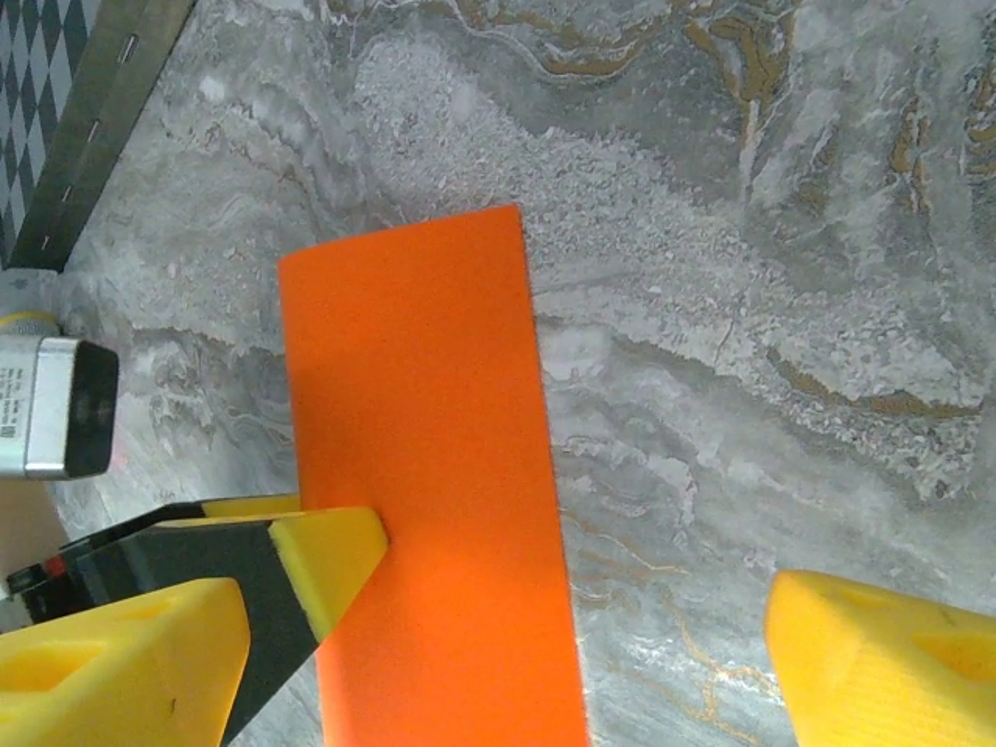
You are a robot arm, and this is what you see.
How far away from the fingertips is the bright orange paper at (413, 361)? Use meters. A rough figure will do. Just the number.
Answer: 0.12
